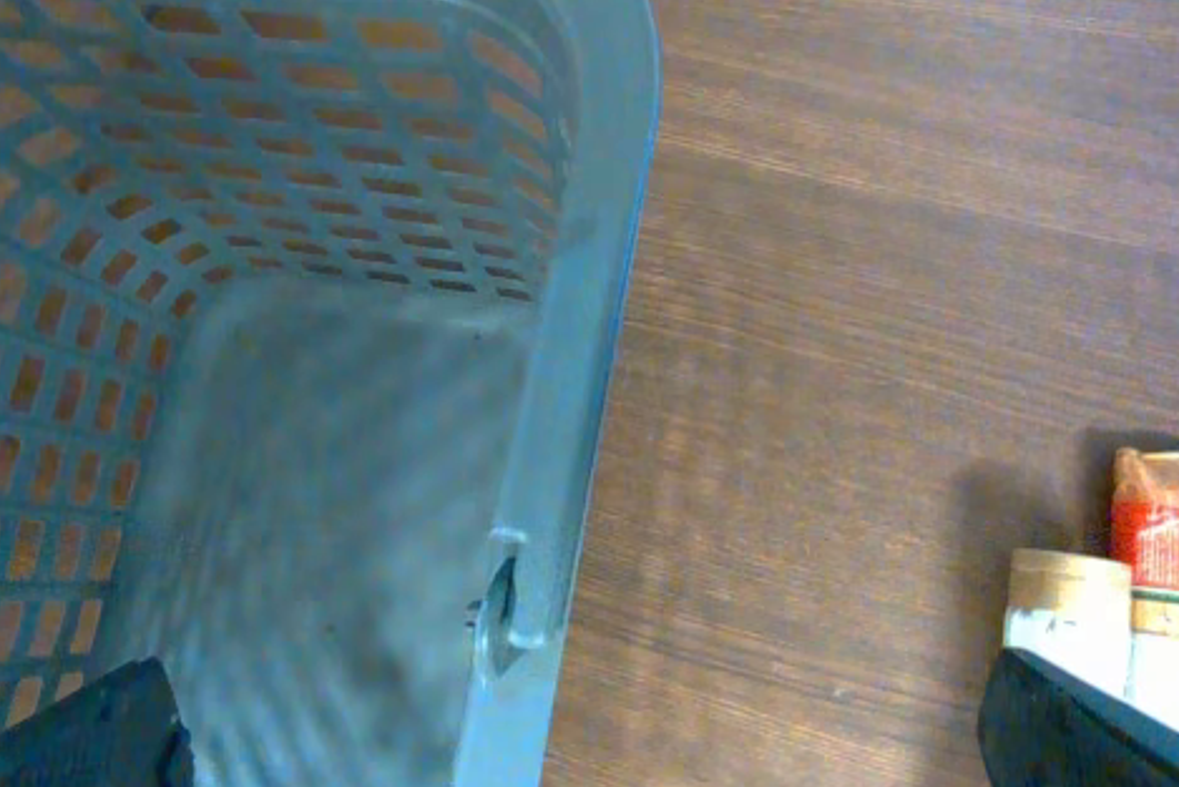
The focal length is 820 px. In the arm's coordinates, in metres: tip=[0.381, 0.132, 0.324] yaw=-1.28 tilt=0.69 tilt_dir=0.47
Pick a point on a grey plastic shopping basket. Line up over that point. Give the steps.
Grey plastic shopping basket: pixel (212, 199)
Spot straight below the gripper: (677, 621)
Gap right in the image ~ -0.199 m
Gap up in the image ~ 0.183 m
Image right, in the arm's axes = (cos(yaw), sin(yaw)) = (cos(-1.28), sin(-1.28)) = (0.287, -0.958)
Image up, in the arm's axes = (-sin(yaw), cos(yaw)) = (0.958, 0.287)
Move = gap right * image right + gap up * image up = -0.199 * (0.287, -0.958) + 0.183 * (0.958, 0.287) = (0.118, 0.243) m
New position = tip + move = (0.381, 0.132) + (0.118, 0.243) = (0.499, 0.375) m
Distance to move = sqrt(0.118**2 + 0.243**2) = 0.270 m
Already lined up (within 0.02 m)? 0.270 >= 0.02, so no
